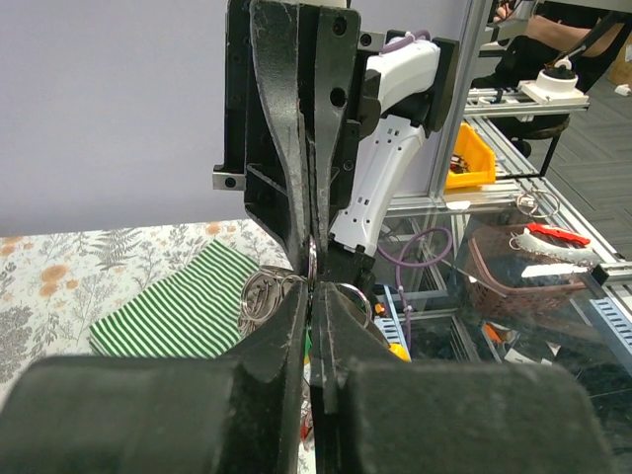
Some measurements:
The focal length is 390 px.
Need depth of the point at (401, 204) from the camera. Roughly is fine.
859 millimetres

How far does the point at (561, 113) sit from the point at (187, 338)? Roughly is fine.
1294 millimetres

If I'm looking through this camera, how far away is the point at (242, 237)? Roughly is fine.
784 millimetres

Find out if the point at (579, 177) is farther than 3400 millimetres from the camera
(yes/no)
No

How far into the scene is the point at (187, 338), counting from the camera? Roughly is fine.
594 millimetres

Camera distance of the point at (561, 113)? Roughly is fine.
1218 millimetres

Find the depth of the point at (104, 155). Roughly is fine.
749 millimetres

